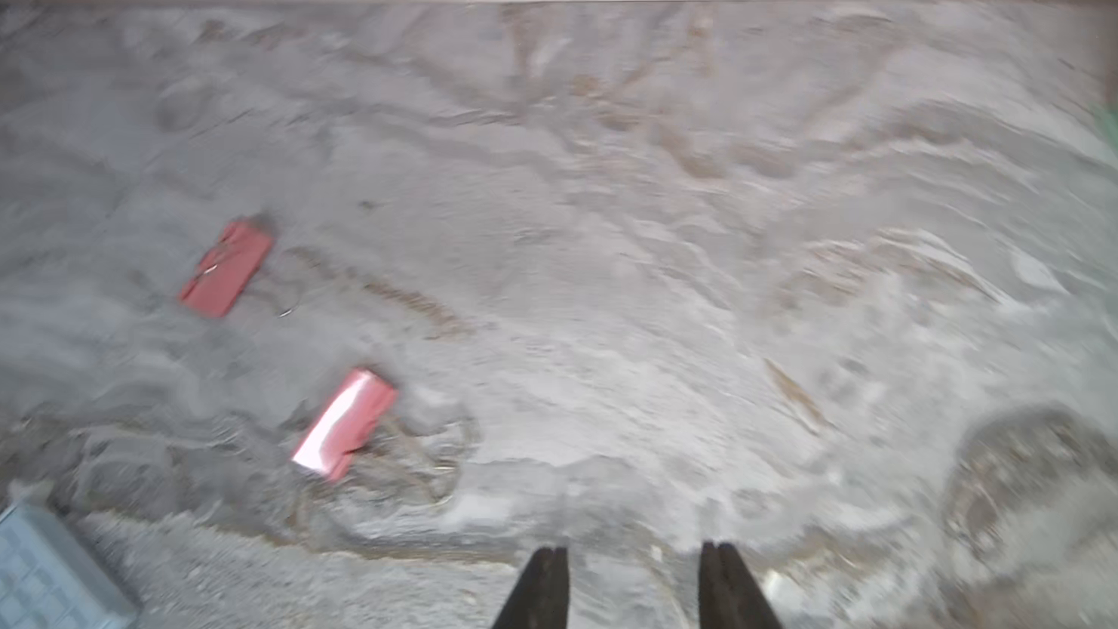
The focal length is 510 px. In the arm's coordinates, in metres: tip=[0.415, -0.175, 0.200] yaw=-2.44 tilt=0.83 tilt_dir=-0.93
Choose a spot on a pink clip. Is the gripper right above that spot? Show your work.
Pink clip: at (342, 429)
Where the gripper would land: (612, 507)
Error right in the picture: about -0.140 m
Error up in the picture: about 0.036 m
Picture right, in the arm's axes = (cos(yaw), sin(yaw)) = (cos(-2.44), sin(-2.44)) = (-0.764, -0.645)
Picture up, in the arm's axes = (-sin(yaw), cos(yaw)) = (0.645, -0.764)
Move = error right * picture right + error up * picture up = -0.140 * (-0.764, -0.645) + 0.036 * (0.645, -0.764) = (0.130, 0.063) m
New position = tip + move = (0.415, -0.175) + (0.130, 0.063) = (0.545, -0.112) m
Distance to move = sqrt(0.130^2 + 0.063^2) = 0.144 m
Lined up (within 0.02 m)? 0.144 >= 0.02, so no
